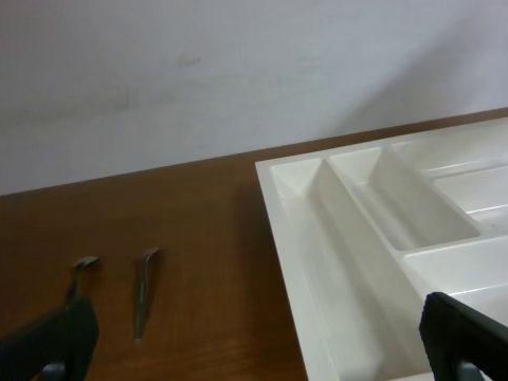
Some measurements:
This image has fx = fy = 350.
Q: A person stands in front of the camera, facing it. Which of their hands, right or left, is nearer to the metal spoon seen at (141, 296)? Answer in JSON.
A: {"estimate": "right"}
Q: To come at the metal spoon seen at (141, 296) from its side facing away from the gripper, should you approach it from its right or left, in the camera's view? Answer in JSON.
A: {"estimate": "left"}
Q: The tray seen at (452, 211) should sit in the middle of the final image. Adding canvas is not allowed, only trimming: which side, right or left? Answer in JSON.
A: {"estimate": "left"}
